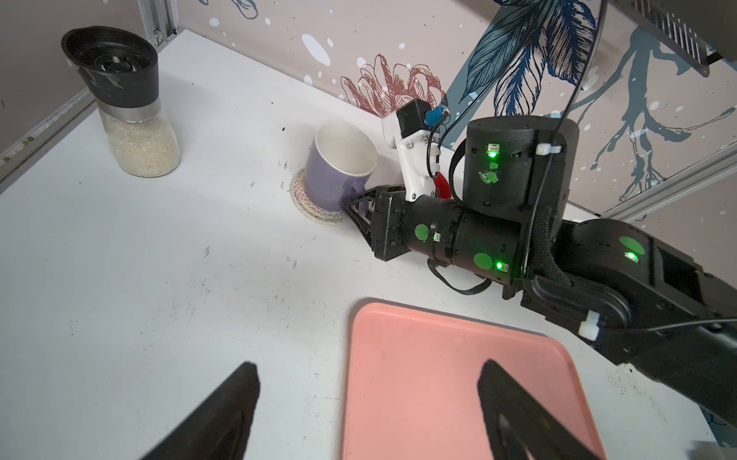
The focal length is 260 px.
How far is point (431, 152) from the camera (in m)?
0.263
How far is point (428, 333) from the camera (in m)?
0.354
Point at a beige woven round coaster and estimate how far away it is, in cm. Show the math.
Location: (315, 209)
Edge pixels: (292, 178), (330, 224)
Size in pixels = sqrt((330 - 292)**2 + (224 - 178)**2) = 60 px
True size ~ 8.6 cm
Distance from the camera = focal length * true size / size in pixels = 260 * 8.6 / 60 = 37.3 cm
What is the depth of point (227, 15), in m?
0.472
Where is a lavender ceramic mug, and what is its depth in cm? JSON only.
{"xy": [339, 171], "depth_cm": 31.0}
